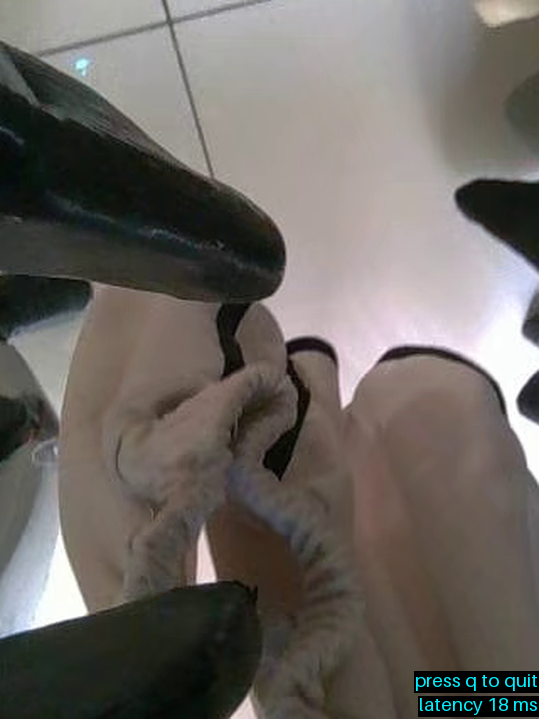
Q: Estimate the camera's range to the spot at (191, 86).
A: 711 millimeters
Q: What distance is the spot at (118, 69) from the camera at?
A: 697 millimeters
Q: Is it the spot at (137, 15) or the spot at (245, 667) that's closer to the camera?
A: the spot at (245, 667)
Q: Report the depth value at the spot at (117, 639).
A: 87 millimeters
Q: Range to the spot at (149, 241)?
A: 70 millimeters
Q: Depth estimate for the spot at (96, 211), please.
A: 64 millimeters
